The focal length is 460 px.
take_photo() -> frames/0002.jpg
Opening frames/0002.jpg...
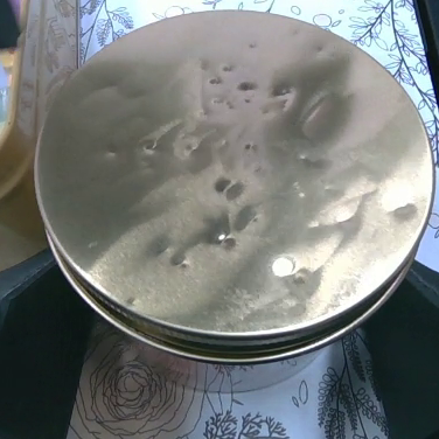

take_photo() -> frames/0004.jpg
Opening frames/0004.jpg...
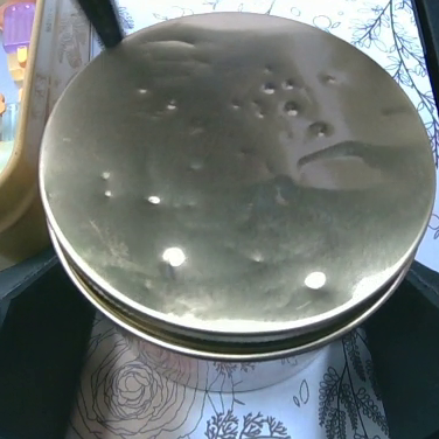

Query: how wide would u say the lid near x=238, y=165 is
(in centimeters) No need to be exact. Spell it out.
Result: Eight centimetres.
